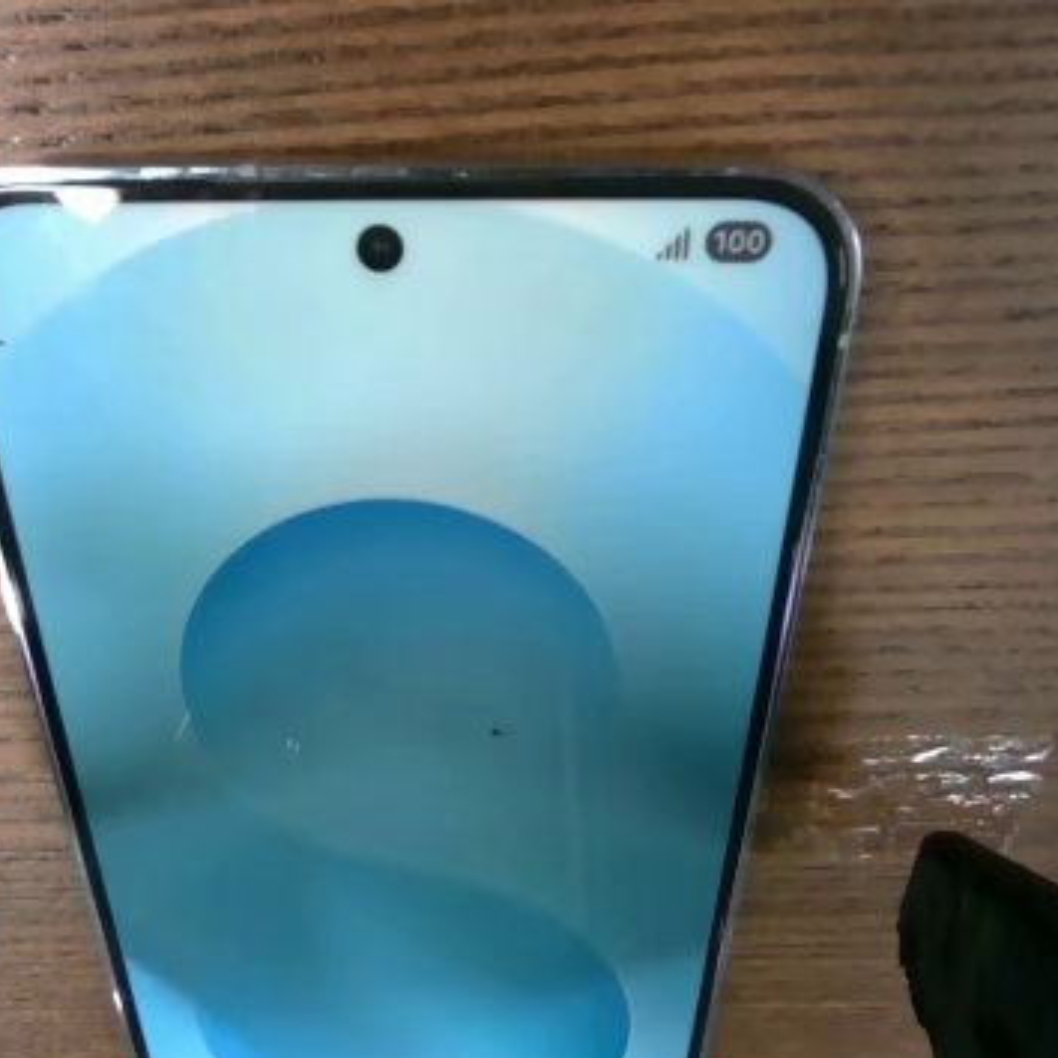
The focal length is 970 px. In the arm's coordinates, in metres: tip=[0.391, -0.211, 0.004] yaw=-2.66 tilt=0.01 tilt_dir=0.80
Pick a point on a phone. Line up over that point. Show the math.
Phone: at (396, 413)
Spot straight below the gripper: (439, 835)
Gap right in the image ≈ -0.004 m
Gap up in the image ≈ 0.047 m
Image right, in the arm's axes = (cos(yaw), sin(yaw)) = (cos(-2.66), sin(-2.66)) = (-0.886, -0.463)
Image up, in the arm's axes = (-sin(yaw), cos(yaw)) = (0.463, -0.886)
Move = gap right × image right + gap up × image up = -0.004 × (-0.886, -0.463) + 0.047 × (0.463, -0.886) = (0.025, -0.040) m
Target = tip + move = (0.391, -0.211) + (0.025, -0.040) = (0.416, -0.251) m
Length of the move = √(0.025² + (-0.040)²) = 0.047 m
Lined up to begin with (within 0.02 m)? 0.047 ≥ 0.02, so no
